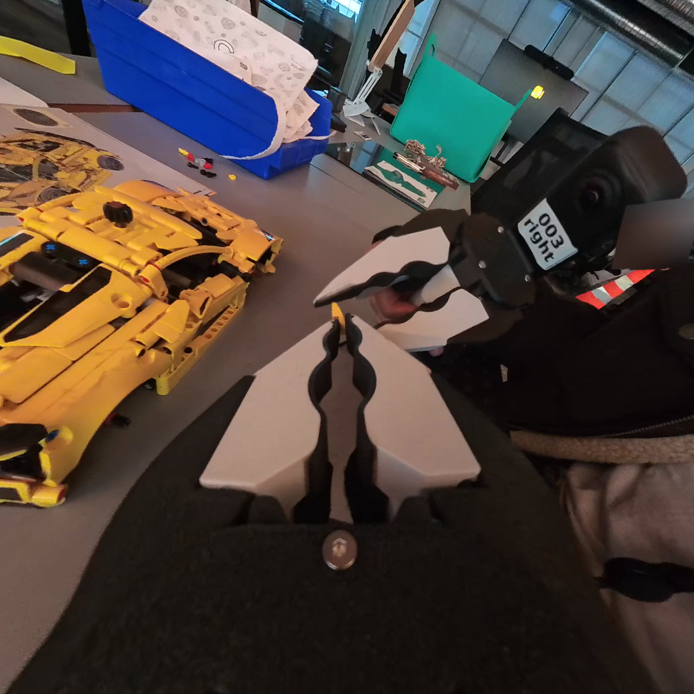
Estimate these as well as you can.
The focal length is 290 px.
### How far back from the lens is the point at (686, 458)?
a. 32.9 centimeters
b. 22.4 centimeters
b.

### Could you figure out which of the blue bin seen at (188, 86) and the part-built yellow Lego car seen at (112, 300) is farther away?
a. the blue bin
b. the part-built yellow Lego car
a.

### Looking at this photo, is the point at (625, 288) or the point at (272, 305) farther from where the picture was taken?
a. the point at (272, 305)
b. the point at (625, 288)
b.

